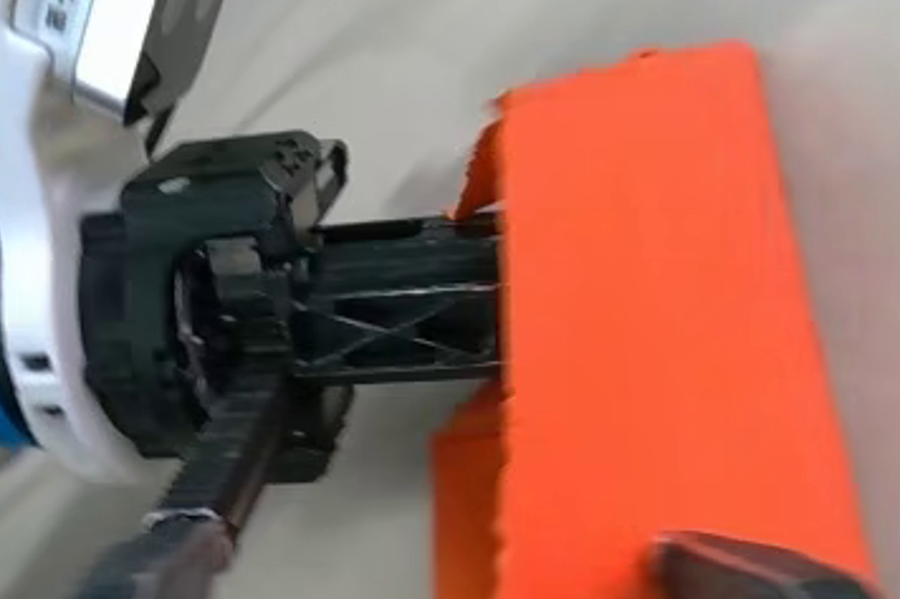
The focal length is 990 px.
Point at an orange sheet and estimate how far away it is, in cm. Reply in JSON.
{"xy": [668, 405], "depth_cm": 12.3}
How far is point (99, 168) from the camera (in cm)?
18.1
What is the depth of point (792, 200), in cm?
15.6
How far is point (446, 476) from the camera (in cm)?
20.3
